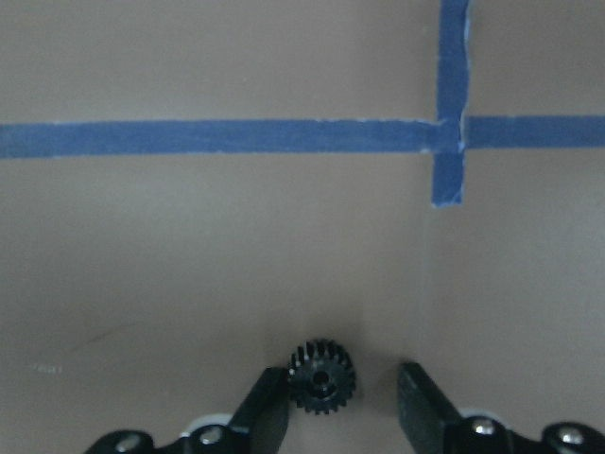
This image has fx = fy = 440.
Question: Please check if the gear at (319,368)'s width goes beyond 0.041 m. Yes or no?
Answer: no

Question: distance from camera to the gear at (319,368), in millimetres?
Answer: The camera is 137 mm from the gear at (319,368).

